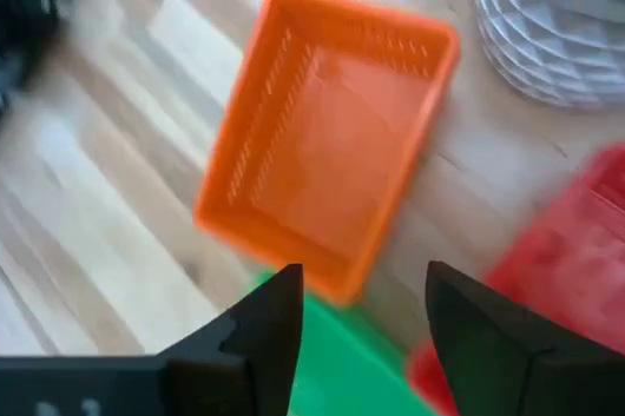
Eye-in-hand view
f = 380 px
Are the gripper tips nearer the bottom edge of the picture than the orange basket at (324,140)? Yes.
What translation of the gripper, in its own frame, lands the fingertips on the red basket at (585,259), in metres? 0.148 metres right; 0.052 metres down; 0.112 metres forward.
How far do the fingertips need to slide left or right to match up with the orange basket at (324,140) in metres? 0.012 metres left.
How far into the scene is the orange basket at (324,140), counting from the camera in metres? 0.291 metres.
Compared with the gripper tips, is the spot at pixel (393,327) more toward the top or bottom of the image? Bottom.
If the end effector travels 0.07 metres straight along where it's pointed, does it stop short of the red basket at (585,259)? Yes.
